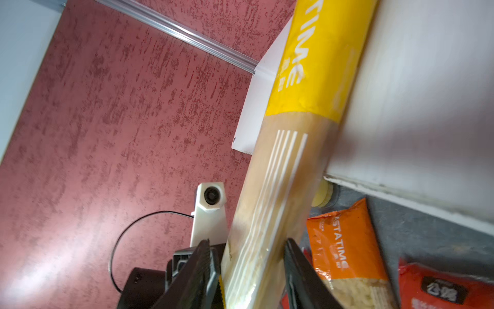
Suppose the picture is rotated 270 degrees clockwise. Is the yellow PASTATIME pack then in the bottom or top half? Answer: Top
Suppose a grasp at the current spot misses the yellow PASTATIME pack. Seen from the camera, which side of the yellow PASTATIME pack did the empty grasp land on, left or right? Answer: Left
